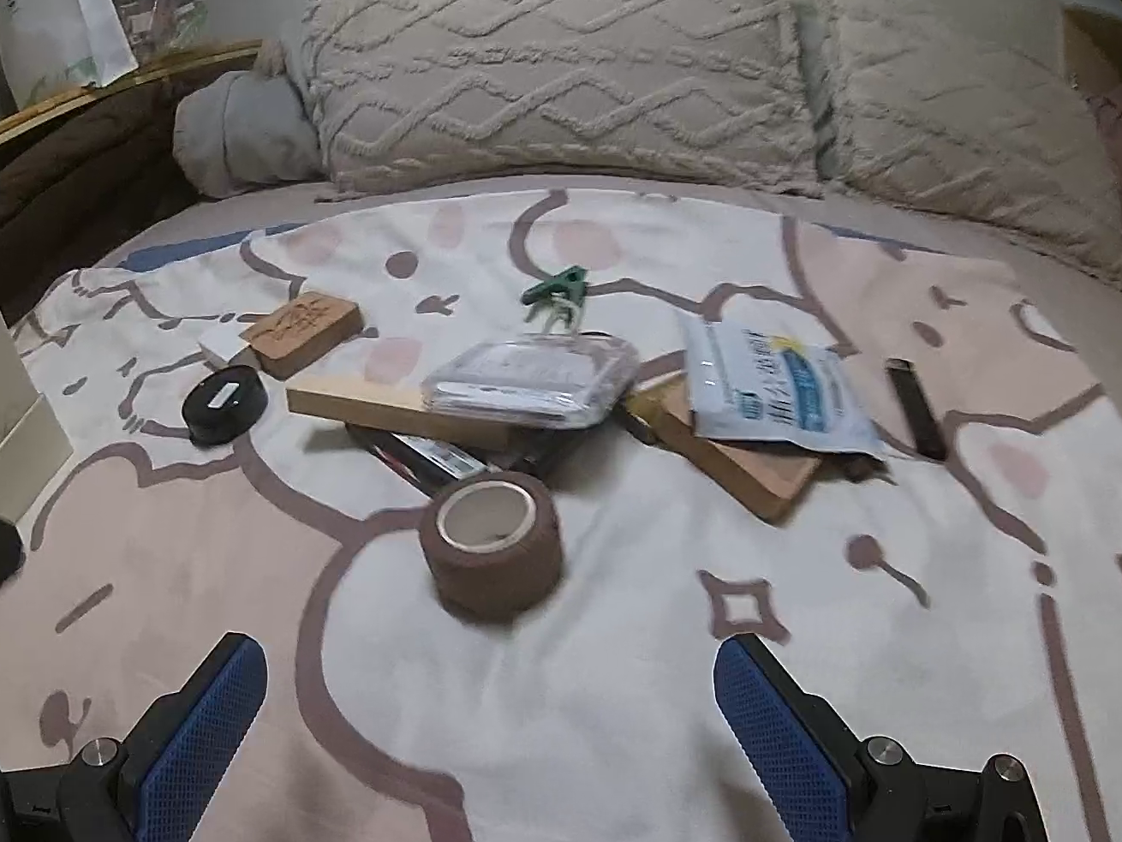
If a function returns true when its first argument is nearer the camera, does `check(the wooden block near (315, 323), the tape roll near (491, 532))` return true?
no
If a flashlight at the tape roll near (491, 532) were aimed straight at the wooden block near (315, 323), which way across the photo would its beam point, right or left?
left
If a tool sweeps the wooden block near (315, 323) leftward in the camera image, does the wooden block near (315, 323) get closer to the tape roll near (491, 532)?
no
